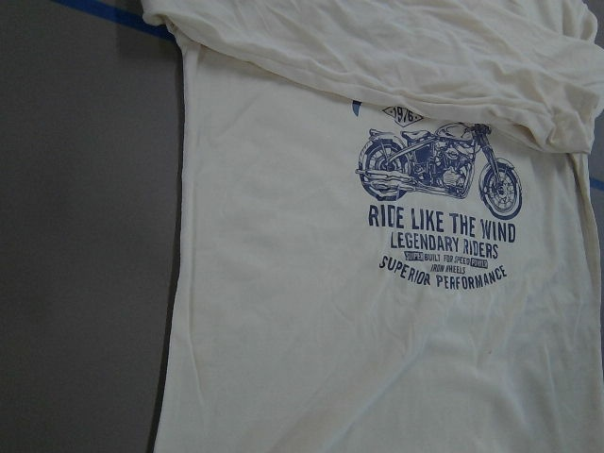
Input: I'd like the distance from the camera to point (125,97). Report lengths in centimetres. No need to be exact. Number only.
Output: 27
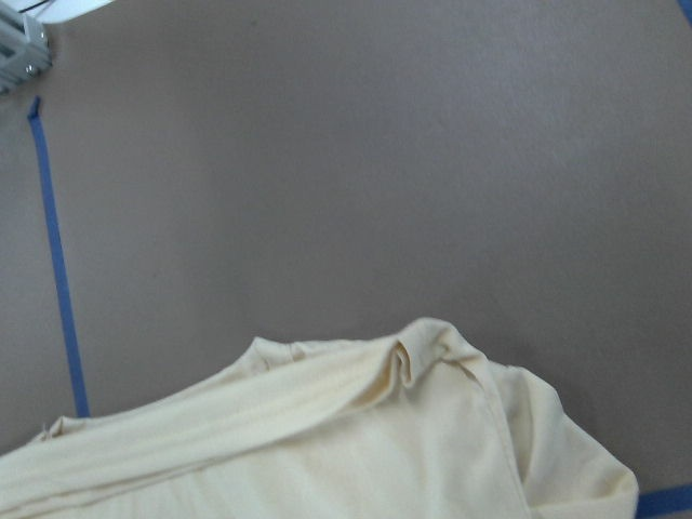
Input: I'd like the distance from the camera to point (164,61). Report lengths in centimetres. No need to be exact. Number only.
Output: 34
